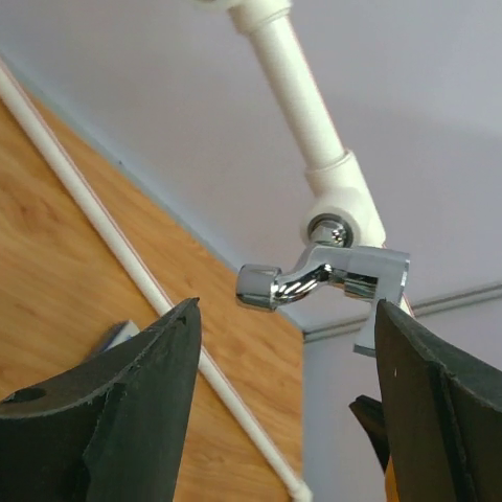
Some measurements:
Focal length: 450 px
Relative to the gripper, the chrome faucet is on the right.
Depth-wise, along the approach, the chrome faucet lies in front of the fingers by 55mm.
